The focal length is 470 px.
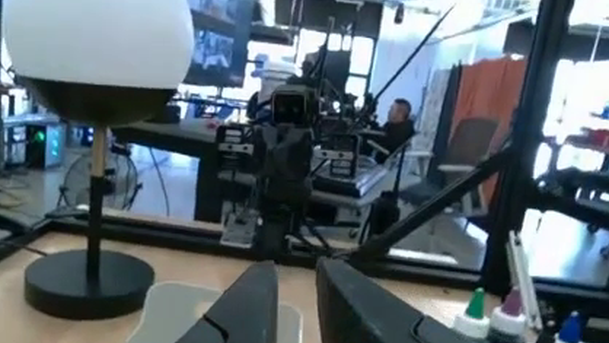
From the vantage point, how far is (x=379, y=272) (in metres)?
0.773

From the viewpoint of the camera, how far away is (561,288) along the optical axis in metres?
0.800

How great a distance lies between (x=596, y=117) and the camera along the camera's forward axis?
4789mm

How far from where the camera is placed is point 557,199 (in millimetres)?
886

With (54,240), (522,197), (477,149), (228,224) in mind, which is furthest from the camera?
(477,149)

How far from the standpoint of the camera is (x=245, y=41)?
70.77 inches

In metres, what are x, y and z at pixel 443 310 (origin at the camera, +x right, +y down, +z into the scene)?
(0.194, 0.196, 0.685)

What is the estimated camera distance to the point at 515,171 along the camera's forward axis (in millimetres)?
759

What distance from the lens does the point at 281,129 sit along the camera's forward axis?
1.959ft

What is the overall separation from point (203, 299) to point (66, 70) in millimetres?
252

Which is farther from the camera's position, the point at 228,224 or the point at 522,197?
the point at 228,224

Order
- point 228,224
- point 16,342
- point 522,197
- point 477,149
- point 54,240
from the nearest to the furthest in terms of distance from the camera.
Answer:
point 16,342 → point 54,240 → point 522,197 → point 228,224 → point 477,149

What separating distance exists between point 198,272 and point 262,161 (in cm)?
20.1

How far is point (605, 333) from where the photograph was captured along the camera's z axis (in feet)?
2.592

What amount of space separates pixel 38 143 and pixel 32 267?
14.471ft

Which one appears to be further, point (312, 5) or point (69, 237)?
point (312, 5)

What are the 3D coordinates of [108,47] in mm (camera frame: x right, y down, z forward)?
(-188, -119, 438)

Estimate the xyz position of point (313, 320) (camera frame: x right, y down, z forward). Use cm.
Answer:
(1.0, 18.4, 58.1)

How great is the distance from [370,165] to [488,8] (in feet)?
12.909

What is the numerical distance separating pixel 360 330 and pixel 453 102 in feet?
14.041

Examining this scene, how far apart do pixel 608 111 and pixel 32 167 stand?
5.495 metres

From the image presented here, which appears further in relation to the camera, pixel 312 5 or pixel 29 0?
pixel 312 5

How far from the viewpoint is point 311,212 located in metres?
1.056
